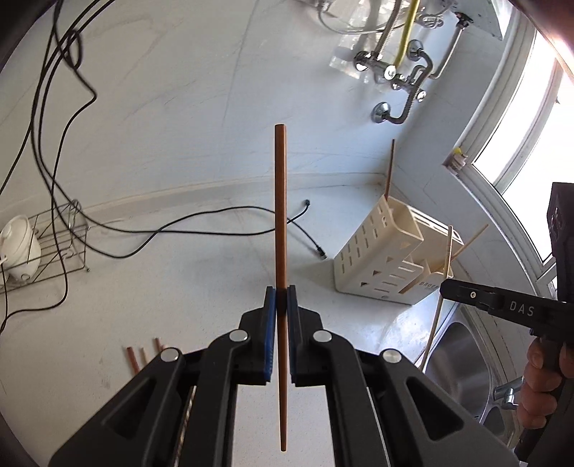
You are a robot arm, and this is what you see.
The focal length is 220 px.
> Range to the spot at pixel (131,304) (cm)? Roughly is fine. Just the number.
25
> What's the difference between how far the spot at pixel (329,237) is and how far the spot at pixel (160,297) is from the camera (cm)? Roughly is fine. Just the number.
18
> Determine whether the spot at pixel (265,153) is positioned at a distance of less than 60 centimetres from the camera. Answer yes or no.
Yes.
